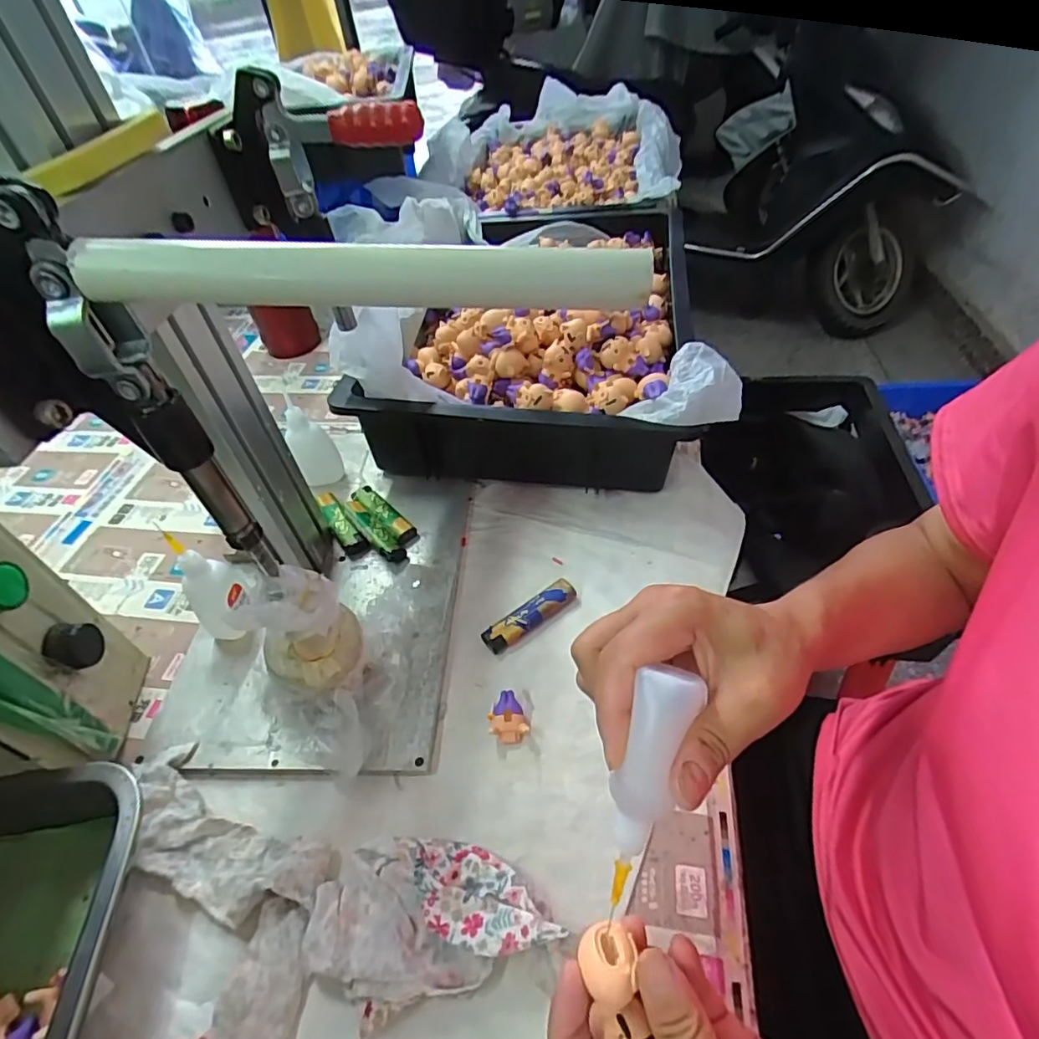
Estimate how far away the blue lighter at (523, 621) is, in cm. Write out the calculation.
Edge pixels: (486, 645), (573, 587)
True span ≈ 8.1 cm
Span in the image = √((573 − 486)² + (645 − 587)²) = 105 px
Focal length ≈ 560 px
Distance = focal length × true span / span in the image = 560 × 8.1 / 105 = 43.2 cm
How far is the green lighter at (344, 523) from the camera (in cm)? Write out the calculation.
Edge pixels: (318, 494), (362, 556)
True span ≈ 6.8 cm
Span in the image = √((362 − 318)² + (556 − 494)²) = 76 px
Distance = focal length × true span / span in the image = 560 × 6.8 / 76 = 50.1 cm
